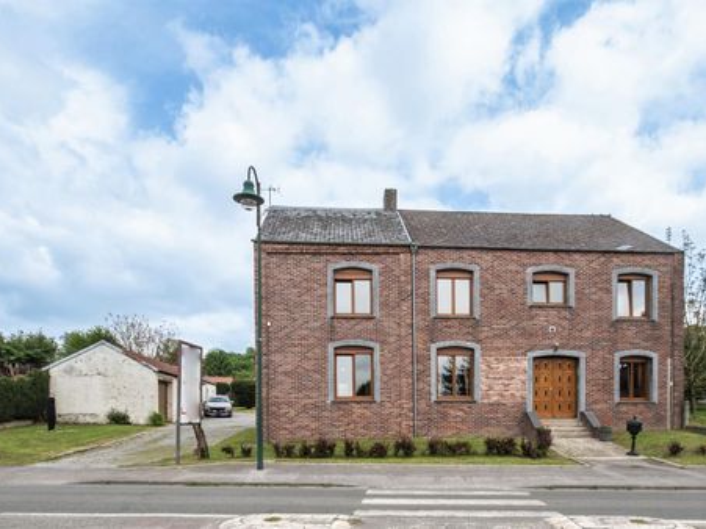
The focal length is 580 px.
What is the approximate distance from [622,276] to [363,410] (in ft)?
35.0

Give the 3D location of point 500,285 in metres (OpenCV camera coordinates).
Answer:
(5.23, 0.75, 20.37)

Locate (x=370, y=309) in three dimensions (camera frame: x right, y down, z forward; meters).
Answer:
(0.61, 1.56, 20.10)

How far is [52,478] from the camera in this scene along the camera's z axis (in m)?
13.1

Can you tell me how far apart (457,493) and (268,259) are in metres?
11.1

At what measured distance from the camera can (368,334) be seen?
19.8 m

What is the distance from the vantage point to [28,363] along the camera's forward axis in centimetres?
3417

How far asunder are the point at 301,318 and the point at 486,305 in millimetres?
6504

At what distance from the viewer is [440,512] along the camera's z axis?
30.8ft

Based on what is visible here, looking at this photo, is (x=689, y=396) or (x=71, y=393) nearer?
(x=689, y=396)

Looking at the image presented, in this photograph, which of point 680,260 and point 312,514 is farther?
point 680,260

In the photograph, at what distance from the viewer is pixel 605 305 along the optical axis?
67.7ft

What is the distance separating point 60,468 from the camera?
14670 millimetres

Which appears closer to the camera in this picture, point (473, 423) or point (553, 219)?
point (473, 423)

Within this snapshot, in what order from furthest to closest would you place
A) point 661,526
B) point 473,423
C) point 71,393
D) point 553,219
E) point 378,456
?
point 71,393 > point 553,219 > point 473,423 > point 378,456 > point 661,526

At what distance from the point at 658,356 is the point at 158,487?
1745cm

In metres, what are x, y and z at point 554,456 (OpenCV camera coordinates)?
(5.77, 5.47, 16.35)

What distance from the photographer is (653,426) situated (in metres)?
20.5

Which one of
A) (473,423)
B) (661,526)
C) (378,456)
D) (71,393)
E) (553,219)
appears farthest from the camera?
(71,393)

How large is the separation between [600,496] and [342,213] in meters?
14.4

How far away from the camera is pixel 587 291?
20.6m

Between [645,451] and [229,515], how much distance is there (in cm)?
1331

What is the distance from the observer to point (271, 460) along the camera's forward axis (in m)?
15.4
